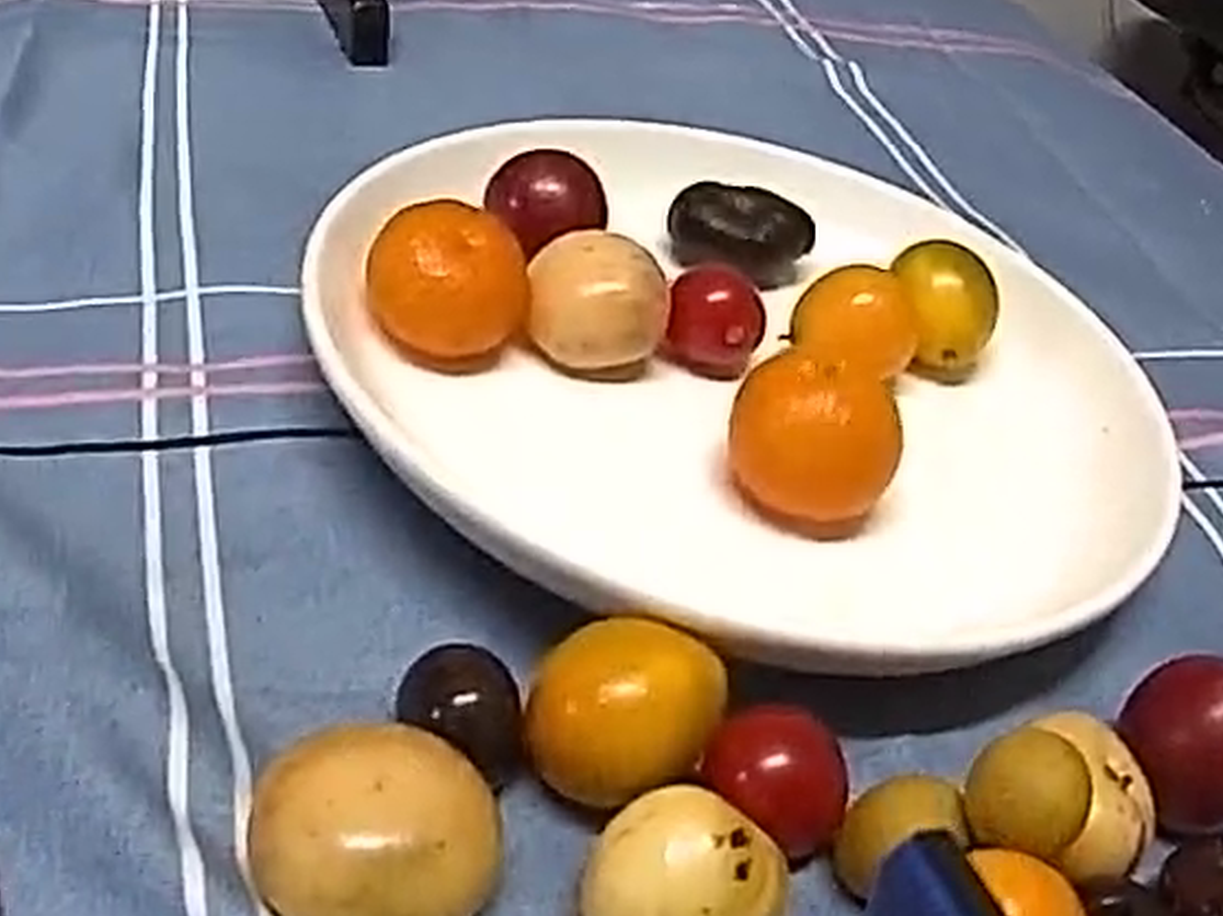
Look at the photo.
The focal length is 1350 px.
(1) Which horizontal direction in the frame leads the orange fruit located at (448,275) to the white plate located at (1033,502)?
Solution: Right.
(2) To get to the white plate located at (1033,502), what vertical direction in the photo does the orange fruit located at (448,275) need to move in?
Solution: Down.
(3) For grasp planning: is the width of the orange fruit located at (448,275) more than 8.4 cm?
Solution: No.
